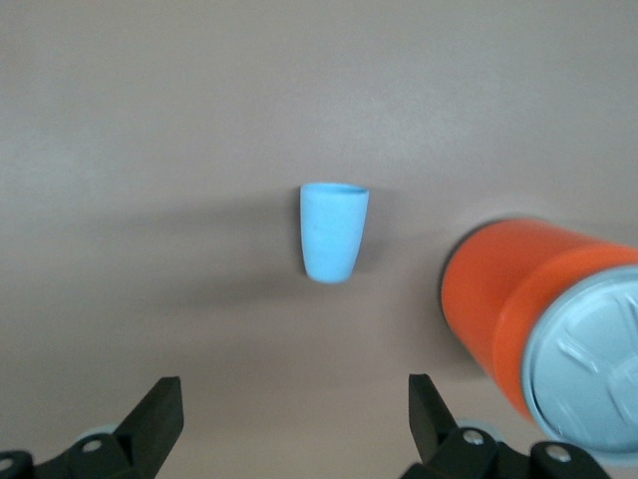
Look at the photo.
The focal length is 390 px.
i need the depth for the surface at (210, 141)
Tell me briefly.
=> Maybe 46.3 cm.
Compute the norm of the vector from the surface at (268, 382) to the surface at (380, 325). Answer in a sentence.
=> I'd say 17.2 cm.
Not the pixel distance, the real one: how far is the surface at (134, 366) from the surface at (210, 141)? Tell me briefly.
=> Somewhere around 32.4 cm.
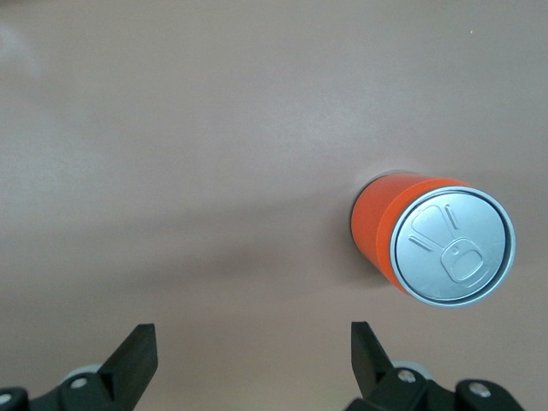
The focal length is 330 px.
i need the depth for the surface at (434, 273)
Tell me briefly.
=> Maybe 43.9 cm.
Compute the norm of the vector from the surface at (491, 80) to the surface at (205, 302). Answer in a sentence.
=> I'd say 68.2 cm.
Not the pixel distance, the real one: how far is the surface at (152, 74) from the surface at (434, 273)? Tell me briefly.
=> Somewhere around 56.9 cm.
